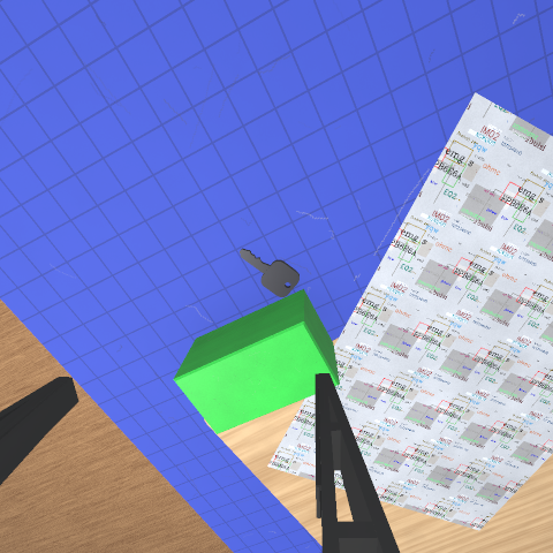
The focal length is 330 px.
**Question:** Would the hand remain short of the block at (257, 363) following a 3 cm forward move along its axis? (yes/no)
**Answer:** Yes.

**Question:** Is the sheet of paper at (497, 319) located on the left relative to the gripper in this image? (yes/no)
**Answer:** No.

**Question:** Up-down offset from the TCP line to the spot at pixel (195, 500), per the wrist camera? No need to be exact. Tell me briefly.
**Answer:** I'd say 20 cm down.

